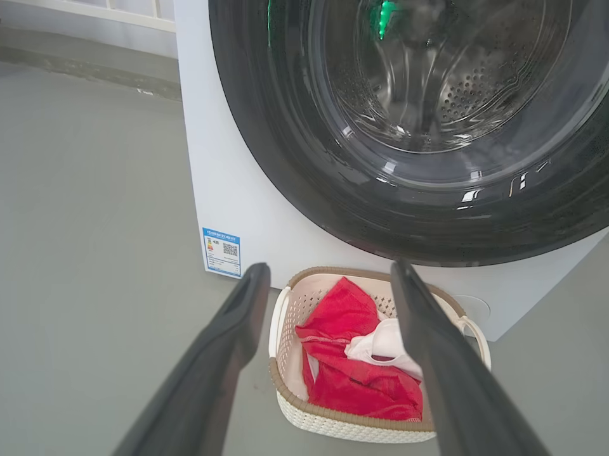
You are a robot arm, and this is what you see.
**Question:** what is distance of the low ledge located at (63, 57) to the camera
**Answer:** 38.7 inches

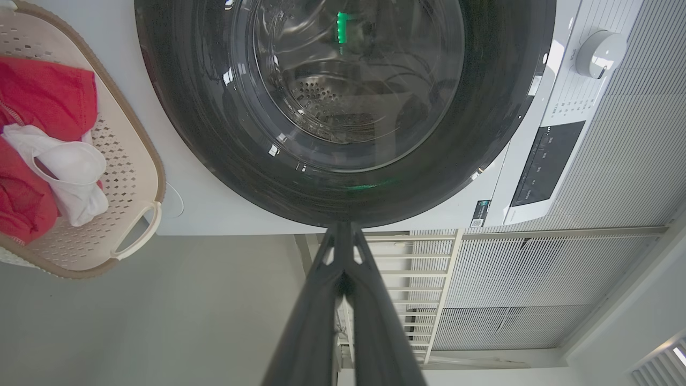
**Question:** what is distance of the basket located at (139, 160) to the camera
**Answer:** 16.0 inches

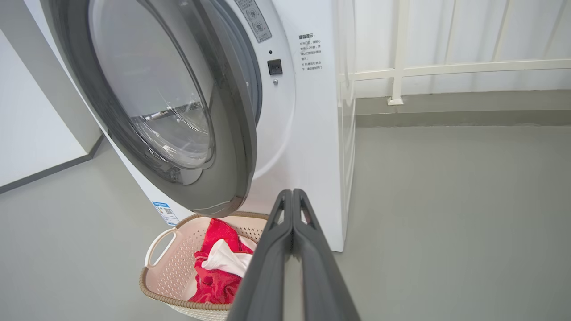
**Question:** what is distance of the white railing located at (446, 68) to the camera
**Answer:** 39.0 inches

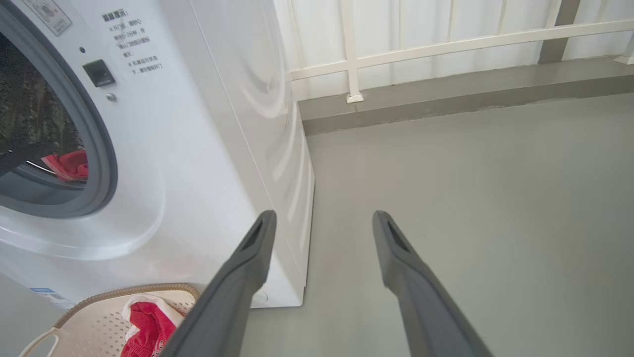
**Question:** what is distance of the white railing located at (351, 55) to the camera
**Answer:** 38.3 inches

